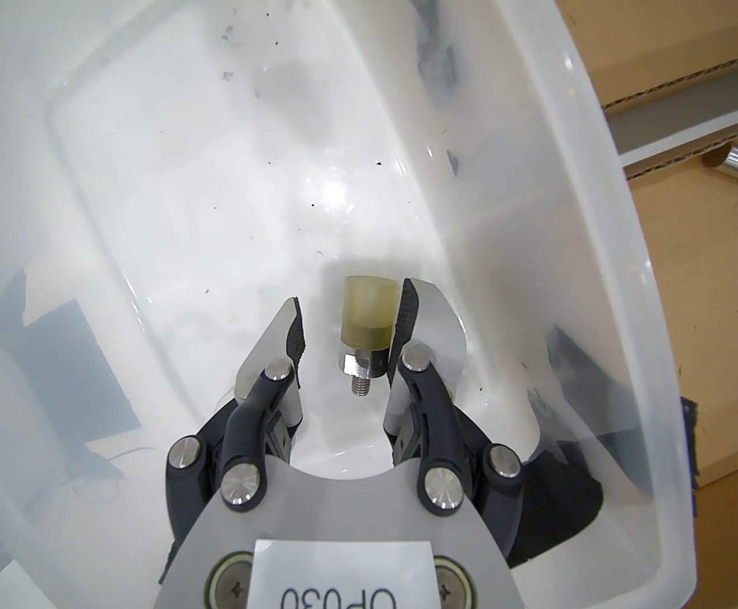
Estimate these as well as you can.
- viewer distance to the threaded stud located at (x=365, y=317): 11.9 centimetres
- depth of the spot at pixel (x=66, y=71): 14.2 centimetres
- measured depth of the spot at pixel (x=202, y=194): 15.0 centimetres
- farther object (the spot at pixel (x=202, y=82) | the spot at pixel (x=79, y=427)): the spot at pixel (x=79, y=427)
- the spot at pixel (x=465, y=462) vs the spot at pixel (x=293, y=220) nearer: the spot at pixel (x=465, y=462)
